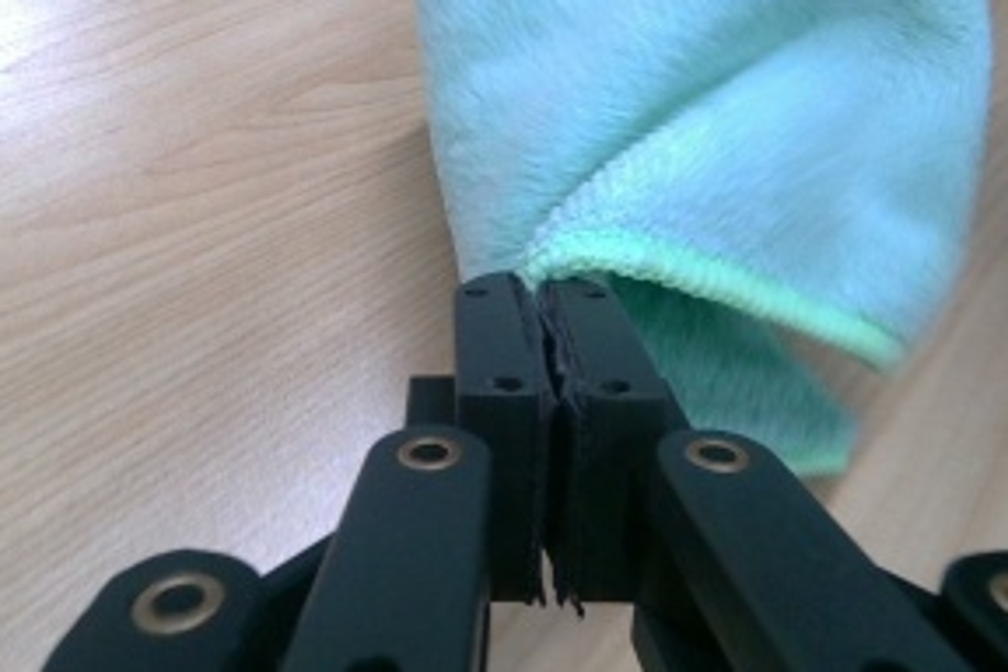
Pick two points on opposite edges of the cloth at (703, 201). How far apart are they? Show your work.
True size ≈ 10.5 cm
Endpoints: (446, 201), (971, 201)
Size in the image = 971 - 446 = 525 px
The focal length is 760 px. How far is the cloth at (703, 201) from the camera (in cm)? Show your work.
Distance = focal length * true size / size in the image = 760 * 10.5 / 525 = 15.2 cm
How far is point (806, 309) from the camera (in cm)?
12.2
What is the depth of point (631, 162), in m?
0.126
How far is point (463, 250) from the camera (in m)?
0.156
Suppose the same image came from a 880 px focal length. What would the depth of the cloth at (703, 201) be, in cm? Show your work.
Distance = focal length * true size / size in the image = 880 * 10.5 / 525 = 17.6 cm
